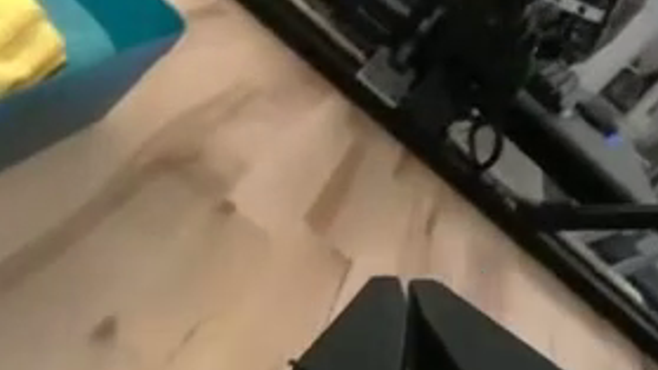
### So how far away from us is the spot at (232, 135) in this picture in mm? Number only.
389

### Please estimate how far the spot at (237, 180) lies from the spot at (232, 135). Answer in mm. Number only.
38

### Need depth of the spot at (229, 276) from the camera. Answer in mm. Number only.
309

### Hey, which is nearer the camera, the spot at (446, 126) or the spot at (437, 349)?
spot at (437, 349)

